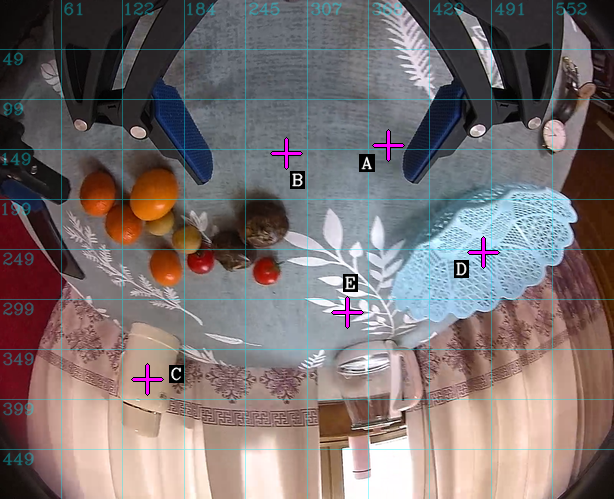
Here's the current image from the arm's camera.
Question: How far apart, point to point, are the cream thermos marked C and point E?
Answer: 40.8 cm

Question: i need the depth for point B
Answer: 15.1 cm

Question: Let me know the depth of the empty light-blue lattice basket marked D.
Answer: 23.5 cm

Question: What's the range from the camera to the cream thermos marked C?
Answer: 32.8 cm

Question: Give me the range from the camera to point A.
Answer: 14.7 cm

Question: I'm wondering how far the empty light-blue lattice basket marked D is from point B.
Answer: 25.5 cm

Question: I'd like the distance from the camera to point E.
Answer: 33.4 cm

